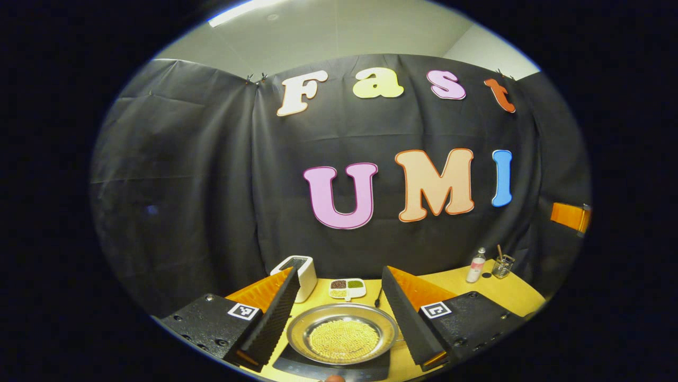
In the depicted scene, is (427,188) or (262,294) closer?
(262,294)

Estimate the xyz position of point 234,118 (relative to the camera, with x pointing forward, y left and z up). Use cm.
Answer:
(65.9, 54.2, 44.7)

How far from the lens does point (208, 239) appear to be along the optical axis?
53.6 cm

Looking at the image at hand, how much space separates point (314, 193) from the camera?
68.4 centimetres

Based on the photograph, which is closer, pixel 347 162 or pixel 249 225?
pixel 347 162

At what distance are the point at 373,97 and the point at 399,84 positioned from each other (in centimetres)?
15.8

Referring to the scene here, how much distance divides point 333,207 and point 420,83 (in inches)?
29.42

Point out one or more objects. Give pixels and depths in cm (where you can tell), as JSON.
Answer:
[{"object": "pale cap", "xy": [482, 250]}, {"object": "yellow wooden table", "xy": [521, 297]}, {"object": "small white divided dish", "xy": [347, 288], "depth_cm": 61.9}, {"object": "white box-shaped toaster", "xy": [303, 273], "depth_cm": 55.4}, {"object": "flat black induction cooktop", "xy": [296, 365]}, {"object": "thin dark stick", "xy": [377, 301], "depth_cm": 51.3}]

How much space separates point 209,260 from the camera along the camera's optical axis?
1.676 feet

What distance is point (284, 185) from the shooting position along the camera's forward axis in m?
0.713

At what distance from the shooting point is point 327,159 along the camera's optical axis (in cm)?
66.2

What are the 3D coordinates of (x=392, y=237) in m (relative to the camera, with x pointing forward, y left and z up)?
(0.645, -0.214, -0.195)

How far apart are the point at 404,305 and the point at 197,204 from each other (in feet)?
2.482

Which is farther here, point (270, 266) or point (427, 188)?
point (270, 266)

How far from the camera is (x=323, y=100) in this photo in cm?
64.1

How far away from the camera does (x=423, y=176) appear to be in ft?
1.892

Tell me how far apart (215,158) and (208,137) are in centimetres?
12.1

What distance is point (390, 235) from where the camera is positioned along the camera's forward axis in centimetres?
64.5
